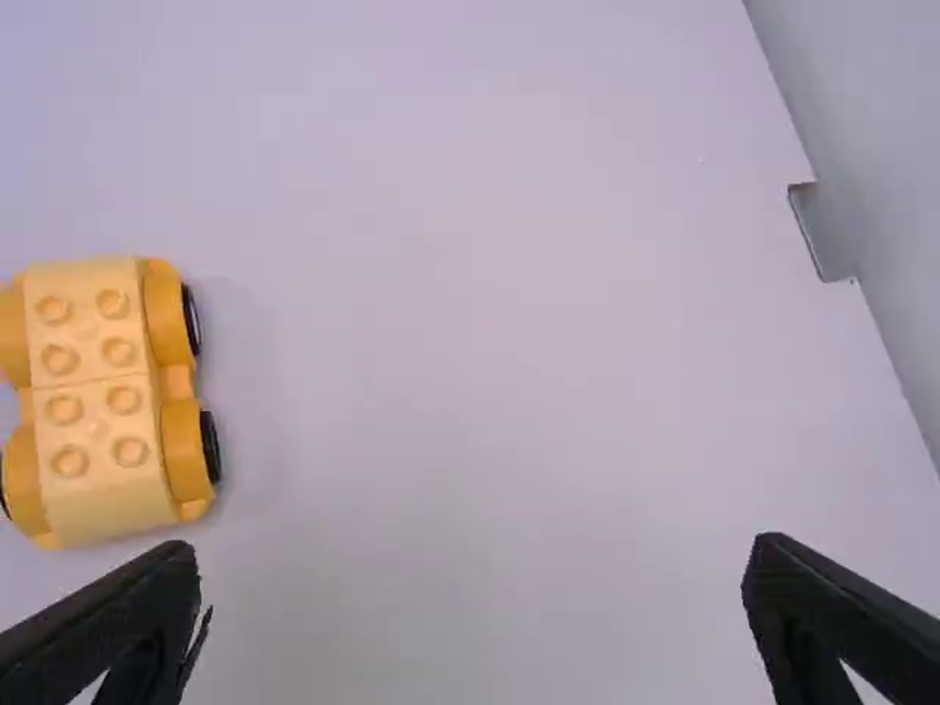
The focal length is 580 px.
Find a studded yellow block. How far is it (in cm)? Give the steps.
Pixel: (106, 461)
Opposite edges: (77, 264), (114, 536)
Apparent span = √((114 - 77)² + (536 - 264)²) = 275 px
Physical span ≈ 8.8 cm
Depth = focal length × physical span / apparent span = 580 × 8.8 / 275 = 18.6 cm
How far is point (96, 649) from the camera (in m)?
0.070
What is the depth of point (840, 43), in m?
0.357
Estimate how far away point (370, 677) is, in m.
0.214
